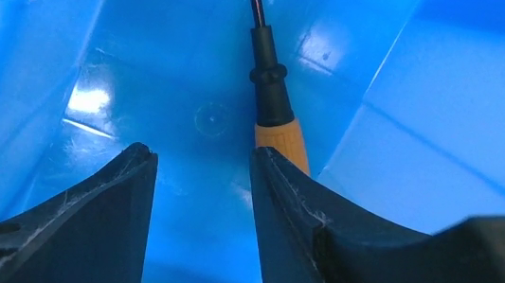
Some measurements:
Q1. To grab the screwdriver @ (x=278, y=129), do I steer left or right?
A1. right

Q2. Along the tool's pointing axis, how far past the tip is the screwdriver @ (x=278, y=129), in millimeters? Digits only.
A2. 21

